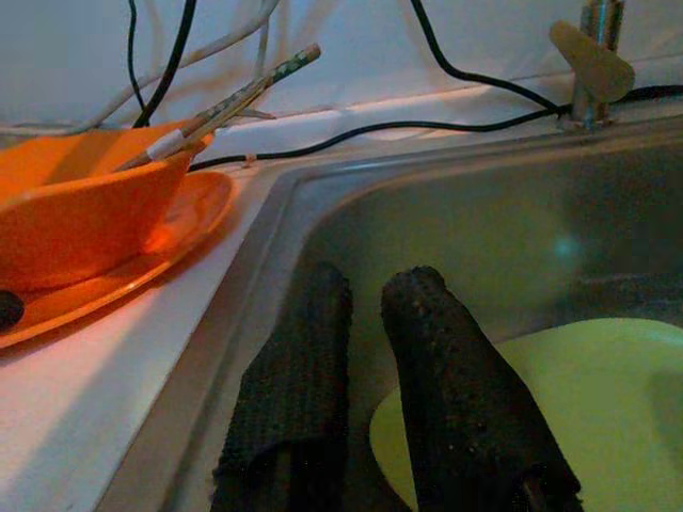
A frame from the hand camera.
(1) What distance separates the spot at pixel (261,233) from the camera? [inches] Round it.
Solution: Maybe 10 in.
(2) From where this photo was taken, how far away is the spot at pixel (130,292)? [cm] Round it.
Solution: That's 22 cm.
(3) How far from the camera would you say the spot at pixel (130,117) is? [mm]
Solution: Its depth is about 386 mm.
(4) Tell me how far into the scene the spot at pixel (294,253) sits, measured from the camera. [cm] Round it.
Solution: It's about 24 cm away.
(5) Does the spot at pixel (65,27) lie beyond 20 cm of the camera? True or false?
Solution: True.
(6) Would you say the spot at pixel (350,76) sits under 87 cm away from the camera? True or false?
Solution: True.
